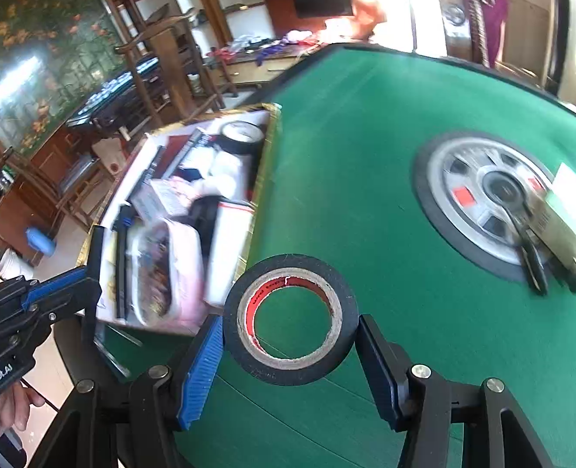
Does the point at (310, 462) or the point at (429, 76) sit farther from the camera? Answer: point at (429, 76)
Which lies at the greater depth: the black tape roll located at (291, 323) or the point at (361, 172)? Answer: point at (361, 172)
how far past the point at (71, 310) is the point at (224, 137), depth-wise
(Unit: centimetres) Number only. Answer: 18.2
what is distance of the point at (317, 341) to the camera
(Unit: centimetres) Number only. Answer: 20.1
How long would a straight line from the point at (224, 137) to the black tape roll located at (291, 323) be? (Unit: centimetres) Number only. Answer: 22.5
distance camera the point at (409, 76)
(Unit: centimetres) Number only. Answer: 42.0
